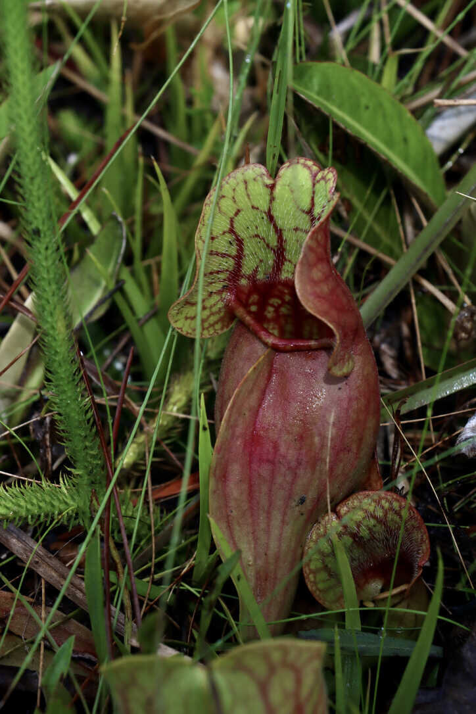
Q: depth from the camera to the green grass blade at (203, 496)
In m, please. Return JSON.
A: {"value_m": 0.26}
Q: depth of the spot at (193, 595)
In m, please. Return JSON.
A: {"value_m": 0.28}
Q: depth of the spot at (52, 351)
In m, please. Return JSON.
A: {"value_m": 0.26}
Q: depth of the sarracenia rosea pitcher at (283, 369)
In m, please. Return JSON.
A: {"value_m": 0.25}
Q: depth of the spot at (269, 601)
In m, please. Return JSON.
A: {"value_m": 0.26}
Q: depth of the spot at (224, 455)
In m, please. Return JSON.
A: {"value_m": 0.25}
